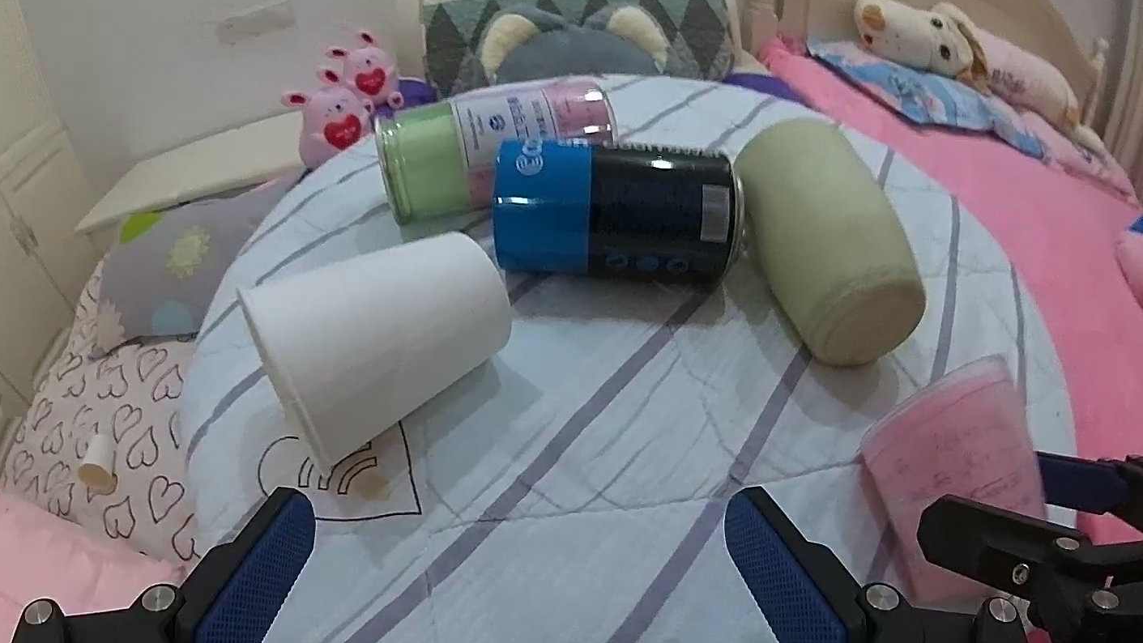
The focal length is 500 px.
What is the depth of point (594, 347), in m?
0.209
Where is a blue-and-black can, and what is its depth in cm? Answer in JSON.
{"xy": [608, 213], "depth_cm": 20.1}
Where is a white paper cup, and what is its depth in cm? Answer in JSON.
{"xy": [373, 342], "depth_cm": 14.9}
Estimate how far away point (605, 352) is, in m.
0.207
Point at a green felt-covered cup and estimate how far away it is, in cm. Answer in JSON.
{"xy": [827, 237], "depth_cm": 16.7}
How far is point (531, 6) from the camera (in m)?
0.831
